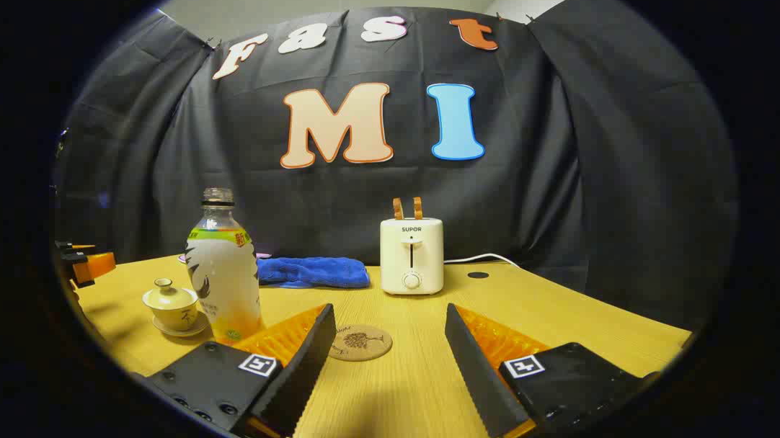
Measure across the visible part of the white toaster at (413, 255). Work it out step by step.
Actual size: about 13.4 cm
Opposite edges: (380, 256), (442, 255)
Size in the image = sqrt((442 - 380)^2 + (256 - 255)^2) = 62 px
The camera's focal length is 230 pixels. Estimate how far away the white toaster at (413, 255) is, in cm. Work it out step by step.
Depth = focal length * actual size / size in the image = 230 * 13.4 / 62 = 49.7 cm
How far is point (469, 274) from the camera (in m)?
0.611
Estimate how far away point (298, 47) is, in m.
0.788
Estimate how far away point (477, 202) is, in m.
0.805
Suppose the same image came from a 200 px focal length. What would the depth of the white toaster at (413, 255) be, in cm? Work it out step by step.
Depth = focal length * actual size / size in the image = 200 * 13.4 / 62 = 43.2 cm
